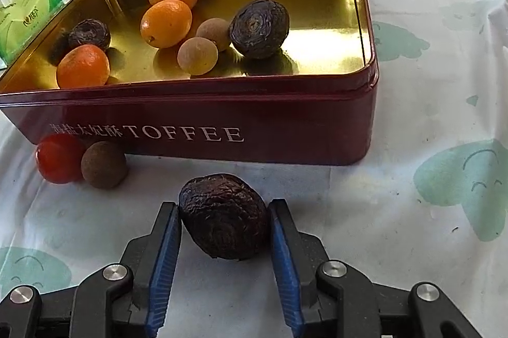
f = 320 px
Prompt: Asked which side of the dark wrinkled fruit near (224, 213) the small red tomato near (60, 153) is on, which answer would be a lie, right or left?
Response: right

Prompt: An arm moving in from the image's left side grabs the first object it reaches horizontally. Which is it, the rough brown round fruit near (103, 160) or the tan round fruit near (198, 55)?
Response: the rough brown round fruit

Prompt: If this photo were converted to a disparity image with closer points shown lighter, which would be lighter, the dark wrinkled fruit near (224, 213) or the small red tomato near (60, 153)?
Response: the dark wrinkled fruit

Prompt: From the camera, which is not to the left of the other, the rough brown round fruit near (103, 160) or the tan round fruit near (198, 55)?
Response: the tan round fruit

Prompt: A horizontal scan of the image sees the small red tomato near (60, 153) before the dark wrinkled fruit near (224, 213). At which edge, right or left, does the scan finish?
Response: right

